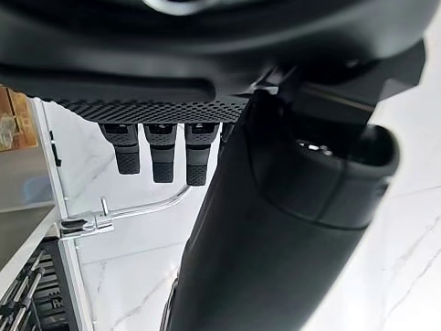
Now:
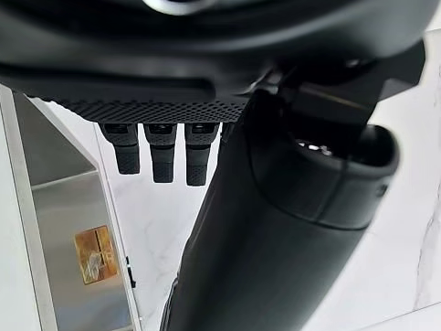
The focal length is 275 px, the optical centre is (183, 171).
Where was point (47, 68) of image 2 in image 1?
on the gripper
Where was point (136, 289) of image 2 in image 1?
[61, 168]
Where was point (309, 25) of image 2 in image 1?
on the gripper
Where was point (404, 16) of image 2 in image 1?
on the gripper
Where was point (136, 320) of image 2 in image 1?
[60, 199]
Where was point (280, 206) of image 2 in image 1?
on the gripper
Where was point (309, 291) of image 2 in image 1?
on the gripper
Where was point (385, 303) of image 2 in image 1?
hidden
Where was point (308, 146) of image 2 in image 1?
on the gripper
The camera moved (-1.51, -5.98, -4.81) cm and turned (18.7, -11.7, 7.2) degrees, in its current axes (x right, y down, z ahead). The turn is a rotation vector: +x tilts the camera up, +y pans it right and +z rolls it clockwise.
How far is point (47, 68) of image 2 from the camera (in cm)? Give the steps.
Match in image 1: it moves with the camera, so can't triangulate
Depth by eye ≈ 6.0 cm
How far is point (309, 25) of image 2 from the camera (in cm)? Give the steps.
Match in image 1: it moves with the camera, so can't triangulate
Depth by eye ≈ 5.0 cm
